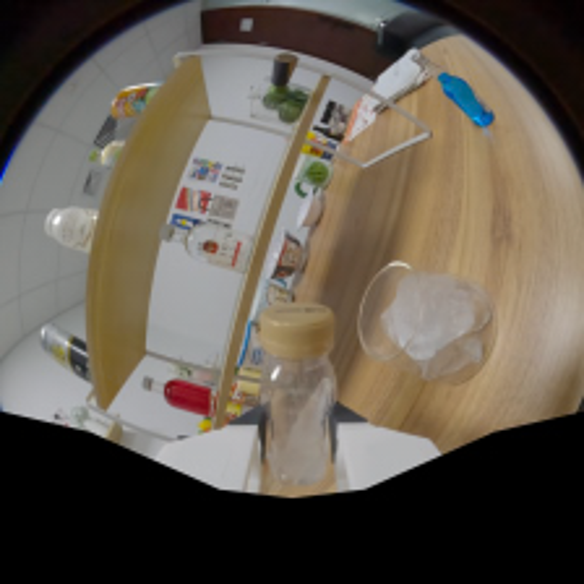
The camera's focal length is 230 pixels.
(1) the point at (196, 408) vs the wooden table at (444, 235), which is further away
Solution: The point at (196, 408)
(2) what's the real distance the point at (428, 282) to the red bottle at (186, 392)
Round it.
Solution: 26 centimetres
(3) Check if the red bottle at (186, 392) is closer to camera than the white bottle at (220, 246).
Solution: No
